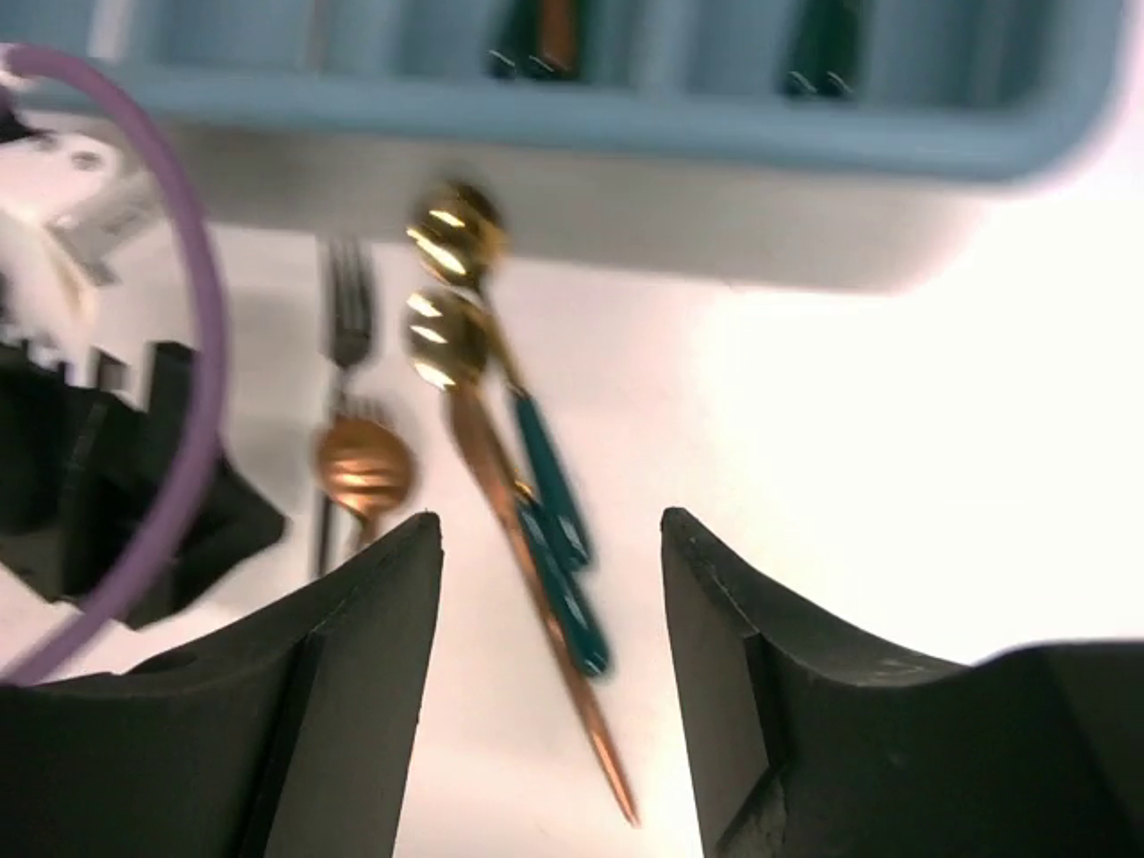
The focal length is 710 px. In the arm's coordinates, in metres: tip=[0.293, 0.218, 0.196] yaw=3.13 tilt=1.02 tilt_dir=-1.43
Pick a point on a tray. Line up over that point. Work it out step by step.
Tray: at (978, 88)
Going straight down, the gripper lands at: (655, 523)
Gap right in the image: about 0.122 m
Gap up in the image: about 0.144 m
Image right, in the arm's axes = (cos(yaw), sin(yaw)) = (cos(3.13), sin(3.13)) = (-1.000, 0.012)
Image up, in the arm's axes = (-sin(yaw), cos(yaw)) = (-0.012, -1.000)
Move = gap right * image right + gap up * image up = 0.122 * (-1.000, 0.012) + 0.144 * (-0.012, -1.000) = (-0.124, -0.143) m
New position = tip + move = (0.293, 0.218) + (-0.124, -0.143) = (0.169, 0.075) m
Length of the move = sqrt((-0.124)^2 + (-0.143)^2) = 0.189 m
Already lined up (within 0.02 m)? 0.189 >= 0.02, so no
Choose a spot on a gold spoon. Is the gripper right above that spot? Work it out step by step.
Gold spoon: at (367, 472)
Going straight down, the gripper lands at: (655, 523)
Gap right in the image: about -0.125 m
Gap up in the image: about 0.024 m
Image right, in the arm's axes = (cos(yaw), sin(yaw)) = (cos(3.13), sin(3.13)) = (-1.000, 0.012)
Image up, in the arm's axes = (-sin(yaw), cos(yaw)) = (-0.012, -1.000)
Move = gap right * image right + gap up * image up = -0.125 * (-1.000, 0.012) + 0.024 * (-0.012, -1.000) = (0.125, -0.026) m
New position = tip + move = (0.293, 0.218) + (0.125, -0.026) = (0.418, 0.192) m
Length of the move = sqrt(0.125^2 + (-0.026)^2) = 0.128 m
Lined up (within 0.02 m)? 0.128 >= 0.02, so no
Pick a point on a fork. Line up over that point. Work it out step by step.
Fork: at (347, 267)
Going straight down, the gripper lands at: (655, 523)
Gap right in the image: about -0.145 m
Gap up in the image: about 0.125 m
Image right, in the arm's axes = (cos(yaw), sin(yaw)) = (cos(3.13), sin(3.13)) = (-1.000, 0.012)
Image up, in the arm's axes = (-sin(yaw), cos(yaw)) = (-0.012, -1.000)
Move = gap right * image right + gap up * image up = -0.145 * (-1.000, 0.012) + 0.125 * (-0.012, -1.000) = (0.143, -0.127) m
New position = tip + move = (0.293, 0.218) + (0.143, -0.127) = (0.436, 0.091) m
Length of the move = sqrt(0.143^2 + (-0.127)^2) = 0.191 m
Already lined up (within 0.02 m)? 0.191 >= 0.02, so no
